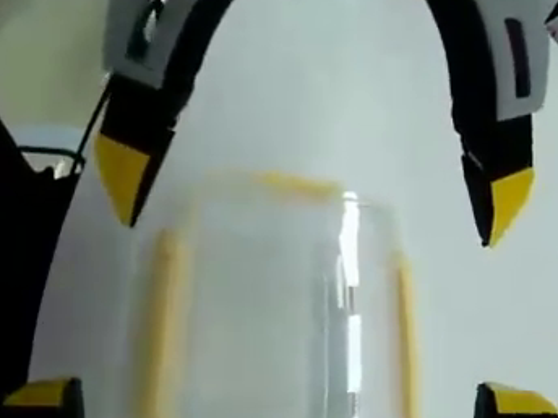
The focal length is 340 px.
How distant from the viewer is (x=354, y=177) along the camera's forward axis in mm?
331

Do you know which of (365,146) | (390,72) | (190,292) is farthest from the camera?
(390,72)

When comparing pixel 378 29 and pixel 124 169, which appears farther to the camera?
pixel 378 29

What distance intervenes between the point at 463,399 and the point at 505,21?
0.287m

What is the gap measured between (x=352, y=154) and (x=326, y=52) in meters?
0.186

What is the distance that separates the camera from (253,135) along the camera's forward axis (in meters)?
0.338

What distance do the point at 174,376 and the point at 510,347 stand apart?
311 mm

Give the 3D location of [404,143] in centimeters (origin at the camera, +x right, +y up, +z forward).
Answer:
(14.3, 7.7, 36.9)

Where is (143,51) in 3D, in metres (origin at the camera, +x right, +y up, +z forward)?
(-0.041, 0.050, 0.092)

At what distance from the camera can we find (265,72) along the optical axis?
394mm

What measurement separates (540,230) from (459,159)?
147mm

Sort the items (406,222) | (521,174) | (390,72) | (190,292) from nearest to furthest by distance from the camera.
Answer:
(521,174)
(190,292)
(406,222)
(390,72)

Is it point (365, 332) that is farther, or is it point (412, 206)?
point (412, 206)

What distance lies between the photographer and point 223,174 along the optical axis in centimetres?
30.9

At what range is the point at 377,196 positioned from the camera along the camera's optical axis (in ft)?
1.060

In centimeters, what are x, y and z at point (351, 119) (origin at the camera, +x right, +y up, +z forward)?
(8.1, 10.3, 37.3)

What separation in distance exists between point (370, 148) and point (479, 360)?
0.242m

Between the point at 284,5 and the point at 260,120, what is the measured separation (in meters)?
0.292

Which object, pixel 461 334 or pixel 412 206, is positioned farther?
pixel 412 206

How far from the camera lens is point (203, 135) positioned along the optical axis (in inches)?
12.97

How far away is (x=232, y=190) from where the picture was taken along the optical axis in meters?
0.302

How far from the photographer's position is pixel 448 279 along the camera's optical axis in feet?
0.950

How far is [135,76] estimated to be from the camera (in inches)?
3.68
